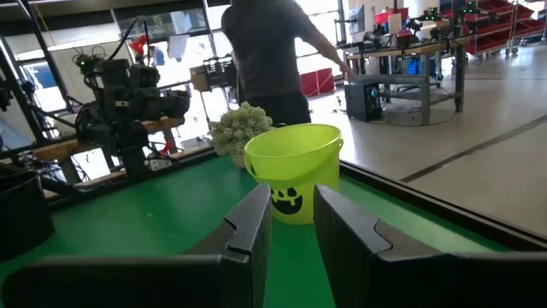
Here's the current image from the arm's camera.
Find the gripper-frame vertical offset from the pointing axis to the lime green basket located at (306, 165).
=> down 0.072 metres
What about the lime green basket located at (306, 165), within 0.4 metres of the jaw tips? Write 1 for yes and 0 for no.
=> 1
